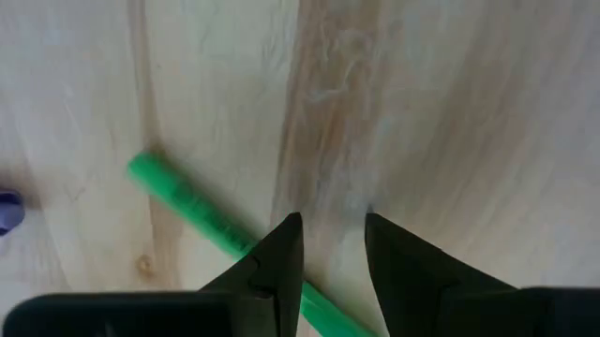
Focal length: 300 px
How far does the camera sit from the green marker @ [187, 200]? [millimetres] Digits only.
108
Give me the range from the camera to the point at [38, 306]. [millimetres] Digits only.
36
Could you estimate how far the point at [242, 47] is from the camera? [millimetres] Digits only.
87
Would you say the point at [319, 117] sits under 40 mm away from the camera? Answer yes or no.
no
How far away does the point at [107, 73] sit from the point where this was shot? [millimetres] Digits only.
93
